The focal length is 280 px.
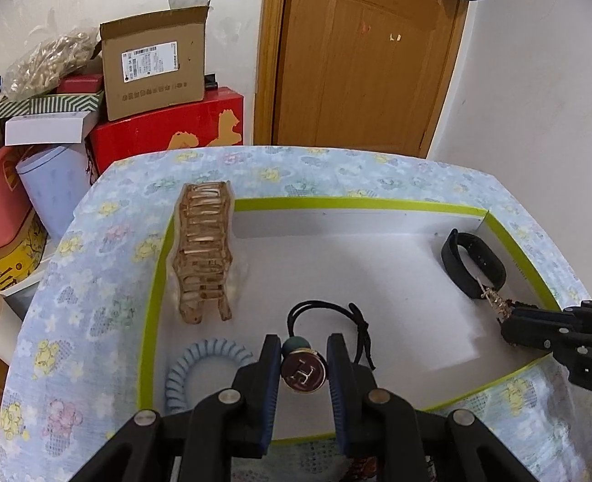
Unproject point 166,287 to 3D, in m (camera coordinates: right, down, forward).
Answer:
(-0.072, 0.024, 0.143)

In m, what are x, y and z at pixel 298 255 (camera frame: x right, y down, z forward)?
(0.002, 0.010, 0.200)

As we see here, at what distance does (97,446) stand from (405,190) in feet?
1.148

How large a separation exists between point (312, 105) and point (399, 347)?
902mm

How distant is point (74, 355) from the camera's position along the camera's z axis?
0.401ft

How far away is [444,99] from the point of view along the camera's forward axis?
110.1 centimetres

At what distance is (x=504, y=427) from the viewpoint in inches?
4.24

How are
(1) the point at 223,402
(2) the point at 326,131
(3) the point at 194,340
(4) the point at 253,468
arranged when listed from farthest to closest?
(2) the point at 326,131
(3) the point at 194,340
(4) the point at 253,468
(1) the point at 223,402

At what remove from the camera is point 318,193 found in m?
0.268

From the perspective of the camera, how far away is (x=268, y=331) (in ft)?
0.503

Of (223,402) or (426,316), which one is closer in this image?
(223,402)

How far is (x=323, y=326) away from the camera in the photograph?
159 mm

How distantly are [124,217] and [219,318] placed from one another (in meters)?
0.147

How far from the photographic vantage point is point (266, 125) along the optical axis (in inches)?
34.80

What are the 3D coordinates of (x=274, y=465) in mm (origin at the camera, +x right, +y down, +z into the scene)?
(-11, 102, 99)

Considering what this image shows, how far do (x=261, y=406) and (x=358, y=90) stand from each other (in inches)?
41.83

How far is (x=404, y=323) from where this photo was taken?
16.4 centimetres

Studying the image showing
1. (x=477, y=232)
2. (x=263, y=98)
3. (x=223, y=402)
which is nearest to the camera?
(x=223, y=402)

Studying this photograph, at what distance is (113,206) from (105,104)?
493 mm

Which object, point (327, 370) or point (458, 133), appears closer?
point (327, 370)

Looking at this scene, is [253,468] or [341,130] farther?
[341,130]

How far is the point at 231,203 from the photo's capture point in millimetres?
159

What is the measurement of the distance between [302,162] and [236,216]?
150 millimetres
